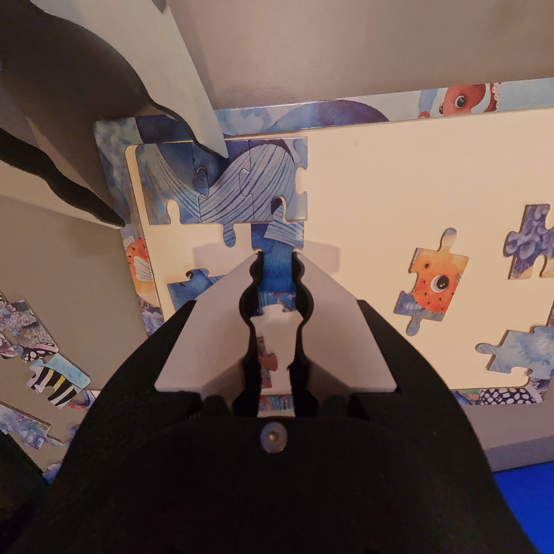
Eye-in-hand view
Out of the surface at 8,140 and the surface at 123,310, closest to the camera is the surface at 8,140.
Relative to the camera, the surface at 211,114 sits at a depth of 0.107 meters.
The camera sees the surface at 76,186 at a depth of 0.115 meters.
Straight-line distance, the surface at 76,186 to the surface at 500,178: 0.233 meters.
